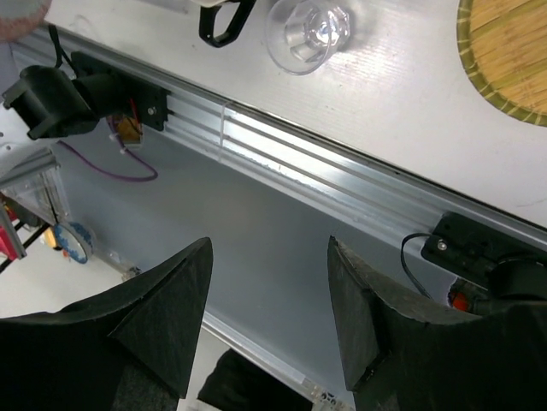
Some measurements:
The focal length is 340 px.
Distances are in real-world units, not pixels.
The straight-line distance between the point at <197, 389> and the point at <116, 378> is 40.4 in.
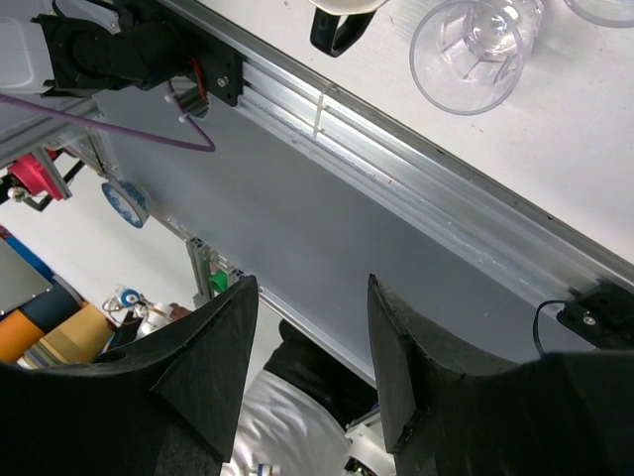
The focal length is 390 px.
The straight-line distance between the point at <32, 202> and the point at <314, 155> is 50.6 in.
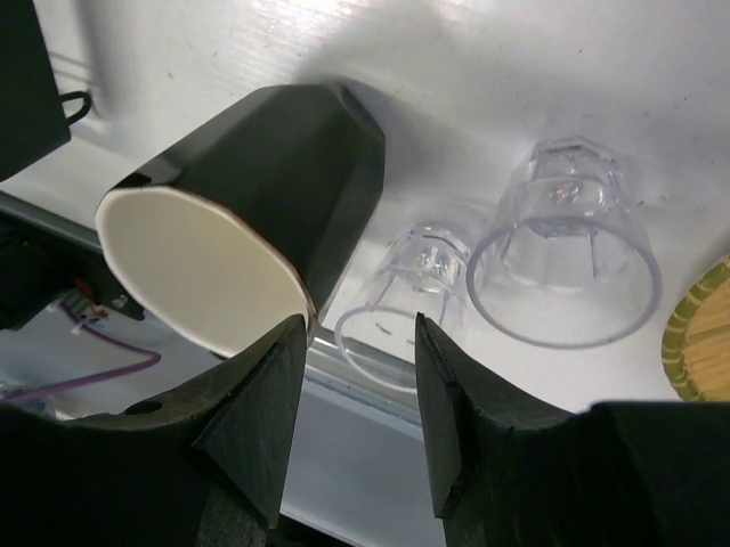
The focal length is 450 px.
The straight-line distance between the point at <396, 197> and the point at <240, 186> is 4.8 in.
